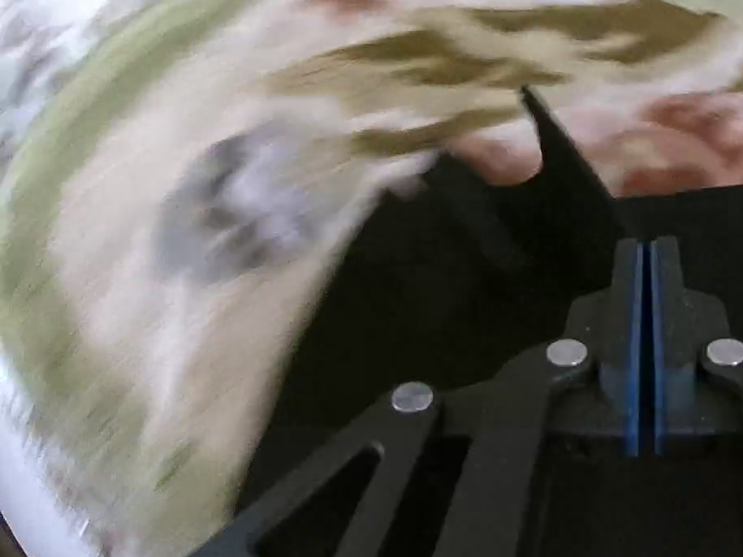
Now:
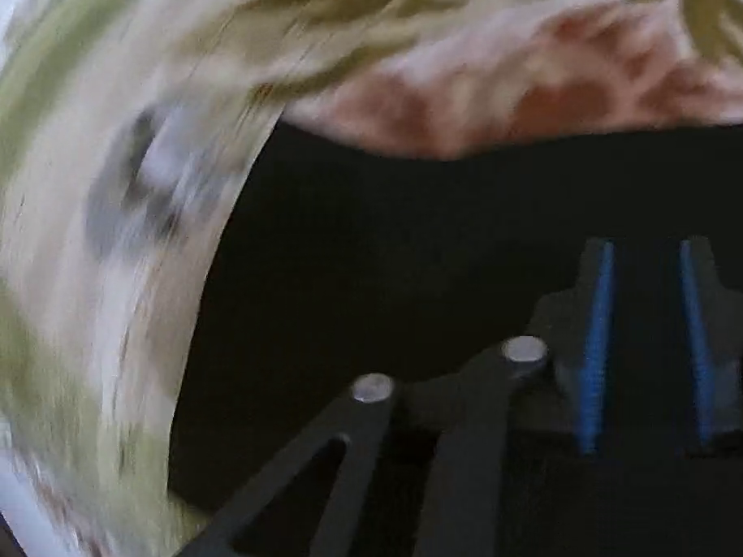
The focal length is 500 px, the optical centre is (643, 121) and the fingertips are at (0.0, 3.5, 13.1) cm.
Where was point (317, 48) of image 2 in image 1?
[423, 106]
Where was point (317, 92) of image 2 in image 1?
[422, 150]
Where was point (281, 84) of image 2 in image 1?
[385, 135]
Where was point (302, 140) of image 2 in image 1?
[407, 193]
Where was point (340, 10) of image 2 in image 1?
[446, 71]
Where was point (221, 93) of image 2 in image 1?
[320, 135]
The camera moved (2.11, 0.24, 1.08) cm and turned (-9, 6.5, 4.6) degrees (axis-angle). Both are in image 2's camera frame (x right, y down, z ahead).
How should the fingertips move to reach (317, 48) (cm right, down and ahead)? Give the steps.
Match in image 1: (423, 106)
Lens distortion: too large to triangulate
Depth ≈ 19.9 cm
Right of the camera ≈ -15.4 cm
Down from the camera ≈ -3.5 cm
Offset = (right, down, depth) − fingertips = (-15.4, -3.5, 19.9) − (0.0, 3.5, 13.1) = (-15.4, -7.0, 6.8) cm
If I closed now, would that point be between the fingertips? no
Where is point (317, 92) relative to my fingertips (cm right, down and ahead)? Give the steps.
Match in image 1: (422, 150)
Lens distortion: too large to triangulate
Depth ≈ 18.7 cm
Right of the camera ≈ -14.4 cm
Down from the camera ≈ -1.2 cm
Offset = (right, down, depth) − fingertips = (-14.4, -1.2, 18.7) − (0.0, 3.5, 13.1) = (-14.4, -4.7, 5.6) cm
If I closed now, would that point be between the fingertips? no
